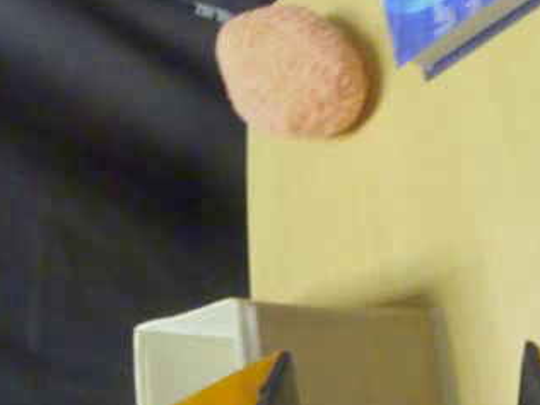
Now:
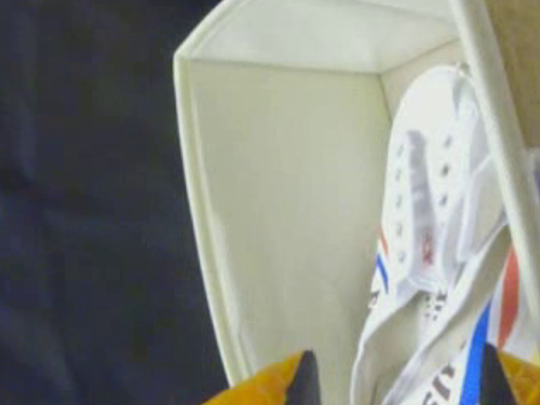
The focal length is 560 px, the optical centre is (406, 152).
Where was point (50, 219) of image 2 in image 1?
[41, 385]
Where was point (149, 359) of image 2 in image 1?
out of view
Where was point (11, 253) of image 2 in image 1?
[8, 403]
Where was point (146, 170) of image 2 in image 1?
[119, 359]
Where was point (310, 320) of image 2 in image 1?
out of view
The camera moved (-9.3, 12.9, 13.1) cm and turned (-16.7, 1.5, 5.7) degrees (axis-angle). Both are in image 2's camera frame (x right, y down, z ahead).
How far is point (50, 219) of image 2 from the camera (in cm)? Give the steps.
In image 1: (41, 385)
Lens distortion: too large to triangulate
Depth ≈ 43.0 cm
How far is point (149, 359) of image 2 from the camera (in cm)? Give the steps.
In image 1: out of view, so can't triangulate
Depth ≈ 45.5 cm
